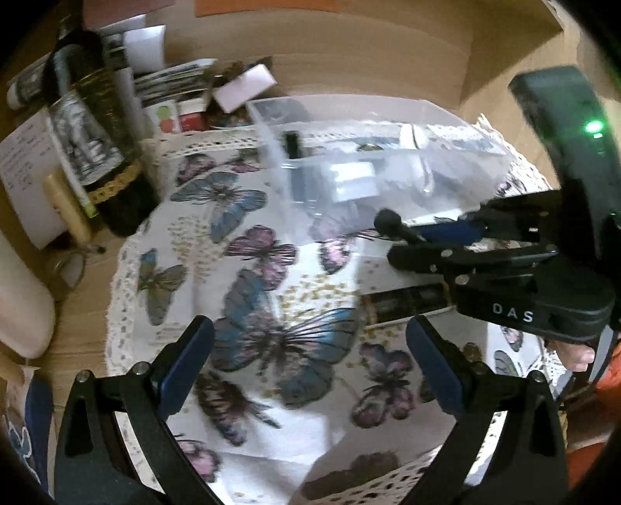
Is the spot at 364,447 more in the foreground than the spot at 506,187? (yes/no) Yes.
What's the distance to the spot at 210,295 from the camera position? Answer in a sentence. The spot at 210,295 sits 0.146 metres from the camera.
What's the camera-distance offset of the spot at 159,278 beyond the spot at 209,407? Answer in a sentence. Measured from the camera, the spot at 159,278 sits behind the spot at 209,407 by 0.055 metres.
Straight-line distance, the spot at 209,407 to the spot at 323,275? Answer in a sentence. The spot at 209,407 and the spot at 323,275 are 0.111 metres apart.
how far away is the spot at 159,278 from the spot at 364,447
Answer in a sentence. Going straight from the spot at 364,447 to the spot at 159,278 covers 0.175 metres.
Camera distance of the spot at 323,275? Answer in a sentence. The z-distance from the camera to the spot at 323,275 is 0.162 metres.
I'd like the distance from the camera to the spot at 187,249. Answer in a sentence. The spot at 187,249 appears at a camera distance of 0.171 metres.
